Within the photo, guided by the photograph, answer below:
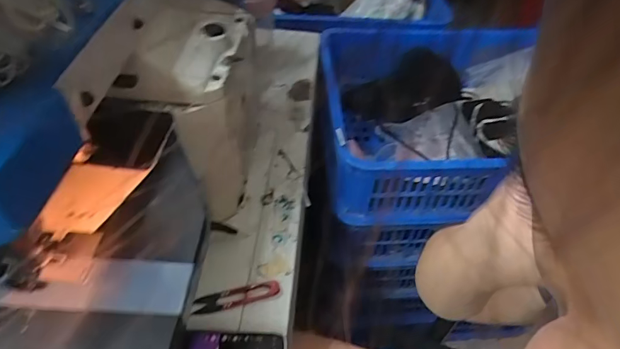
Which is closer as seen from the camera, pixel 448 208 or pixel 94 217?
pixel 94 217

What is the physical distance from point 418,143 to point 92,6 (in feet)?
1.95

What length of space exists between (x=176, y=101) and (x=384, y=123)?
0.48 metres

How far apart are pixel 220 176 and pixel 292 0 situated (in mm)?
599

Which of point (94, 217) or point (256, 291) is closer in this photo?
point (94, 217)

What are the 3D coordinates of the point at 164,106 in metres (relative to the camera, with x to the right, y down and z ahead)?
(-0.149, -0.070, 0.433)

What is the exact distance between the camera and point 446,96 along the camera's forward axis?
824 millimetres

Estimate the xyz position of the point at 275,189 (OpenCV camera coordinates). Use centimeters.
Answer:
(-5.0, 2.2, 60.1)

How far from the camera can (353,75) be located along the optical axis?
0.88m

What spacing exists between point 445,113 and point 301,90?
10.81 inches

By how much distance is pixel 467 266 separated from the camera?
0.35 m

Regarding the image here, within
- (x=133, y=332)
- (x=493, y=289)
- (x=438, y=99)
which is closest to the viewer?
(x=133, y=332)

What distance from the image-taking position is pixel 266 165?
0.63m

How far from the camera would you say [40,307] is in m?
0.29

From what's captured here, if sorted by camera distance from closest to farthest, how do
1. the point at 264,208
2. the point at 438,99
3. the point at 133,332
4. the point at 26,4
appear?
the point at 26,4 < the point at 133,332 < the point at 264,208 < the point at 438,99

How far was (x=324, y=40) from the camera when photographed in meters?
0.79

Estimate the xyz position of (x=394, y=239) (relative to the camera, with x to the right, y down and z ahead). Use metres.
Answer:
(0.157, 0.121, 0.785)

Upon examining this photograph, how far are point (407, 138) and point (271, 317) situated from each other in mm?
457

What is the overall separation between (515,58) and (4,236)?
0.92m

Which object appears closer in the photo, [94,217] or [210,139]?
[94,217]

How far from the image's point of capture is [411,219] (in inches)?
28.68

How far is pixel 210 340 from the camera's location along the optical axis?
1.467 ft

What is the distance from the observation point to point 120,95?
435 millimetres
